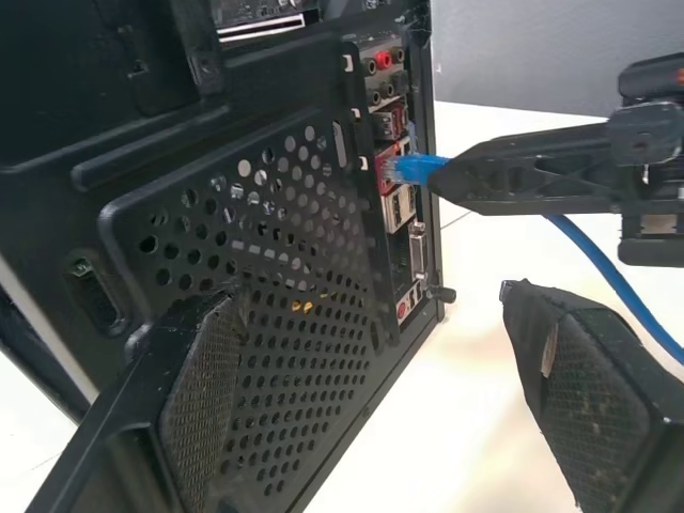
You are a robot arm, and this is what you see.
**which one closer to camera, point <390, 368> or the perforated vent grille @ <277, 277>?
[1] point <390, 368>
[2] the perforated vent grille @ <277, 277>**
2

**What distance is point <372, 290> from the camera at?
[1] 0.044 m
[2] 0.212 m
[3] 0.126 m
[4] 0.075 m**
2

**From the camera's point of view, which is nearer: point <576, 366> or point <310, 330>?
[1] point <576, 366>
[2] point <310, 330>**
1

**Find the distance between point <362, 16> and the camera.
[1] 0.099 m
[2] 0.034 m
[3] 0.058 m
[4] 0.167 m**
4

**How far does the camera sit from point <174, 19>?
[1] 0.228 m
[2] 0.105 m
[3] 0.495 m
[4] 1.076 m**
2

**Give the depth of point <177, 361> relative to the camera.
[1] 0.065 m
[2] 0.045 m**
1

